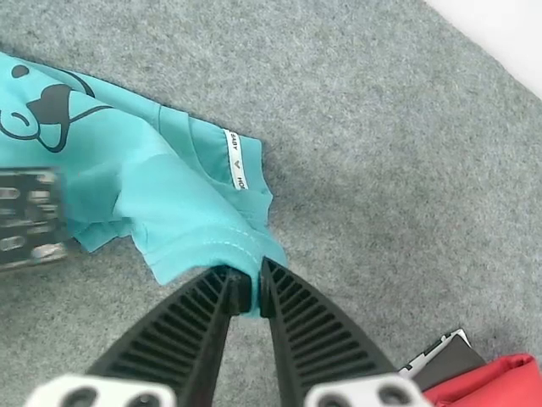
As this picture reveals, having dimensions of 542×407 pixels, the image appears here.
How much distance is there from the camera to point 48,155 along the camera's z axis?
219mm

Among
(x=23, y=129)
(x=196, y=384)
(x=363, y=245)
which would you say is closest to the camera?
(x=196, y=384)

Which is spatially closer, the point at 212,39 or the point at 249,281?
the point at 249,281

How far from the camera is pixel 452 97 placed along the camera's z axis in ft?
1.118

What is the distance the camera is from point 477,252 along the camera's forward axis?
34.3 centimetres

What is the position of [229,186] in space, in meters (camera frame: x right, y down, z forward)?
(-0.035, -0.013, 0.270)

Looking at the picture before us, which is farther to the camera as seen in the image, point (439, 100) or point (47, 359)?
point (439, 100)

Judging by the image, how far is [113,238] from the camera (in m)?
0.271

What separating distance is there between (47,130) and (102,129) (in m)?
0.036

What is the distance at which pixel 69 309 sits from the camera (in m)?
0.266

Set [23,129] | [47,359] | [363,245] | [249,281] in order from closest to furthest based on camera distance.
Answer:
[249,281] < [23,129] < [47,359] < [363,245]

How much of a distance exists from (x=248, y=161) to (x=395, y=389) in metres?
0.228

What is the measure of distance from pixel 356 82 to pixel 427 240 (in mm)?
148

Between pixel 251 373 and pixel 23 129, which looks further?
pixel 251 373

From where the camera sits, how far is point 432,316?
33.1cm

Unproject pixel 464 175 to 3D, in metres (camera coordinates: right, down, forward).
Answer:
(0.165, -0.025, 0.341)

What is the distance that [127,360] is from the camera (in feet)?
0.272

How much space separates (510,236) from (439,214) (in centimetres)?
7.6

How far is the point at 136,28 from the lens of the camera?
28.2cm

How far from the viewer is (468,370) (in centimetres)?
29.5

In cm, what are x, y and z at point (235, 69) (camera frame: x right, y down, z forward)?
(-3.4, -10.5, 29.7)

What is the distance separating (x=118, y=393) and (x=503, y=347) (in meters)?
0.373

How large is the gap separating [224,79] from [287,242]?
136 mm
